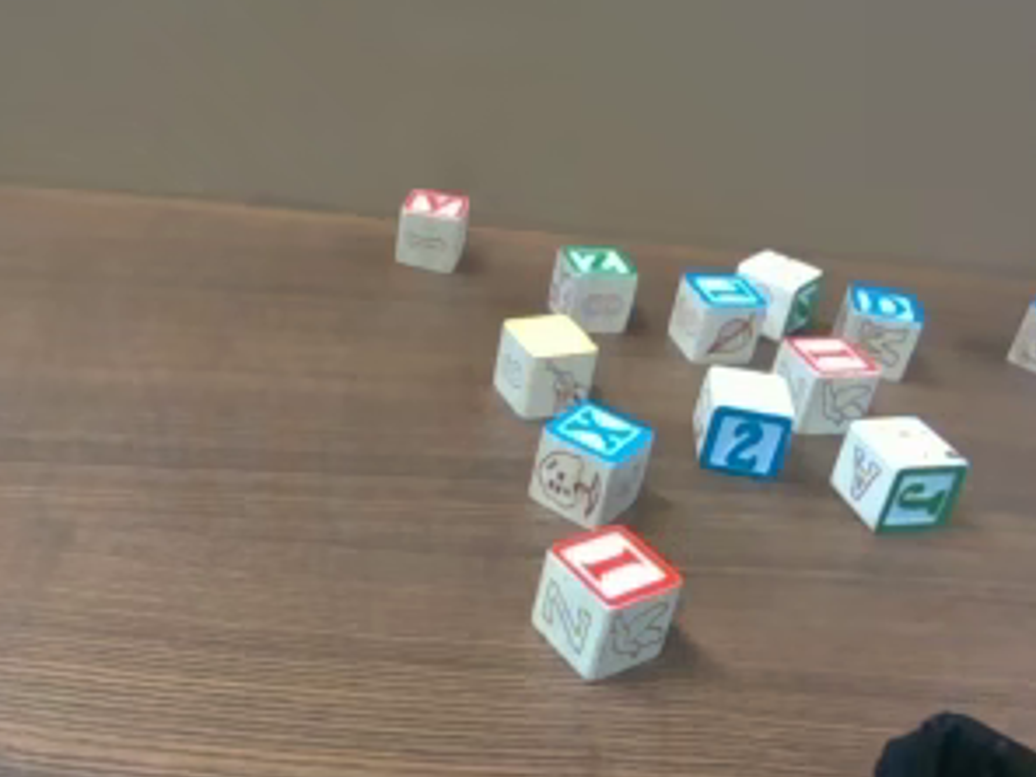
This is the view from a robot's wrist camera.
<question>depth of the pale cube located at (610,586)
Answer in millimeters. Use a full sentence.</question>
<answer>The distance from the camera to the pale cube located at (610,586) is 330 mm.</answer>
<question>How wide does the hand have to open to take the pale cube located at (610,586)? Answer in millimeters. Use a full sentence.</question>
<answer>To grasp the pale cube located at (610,586), the gripper must open about 46 mm.</answer>
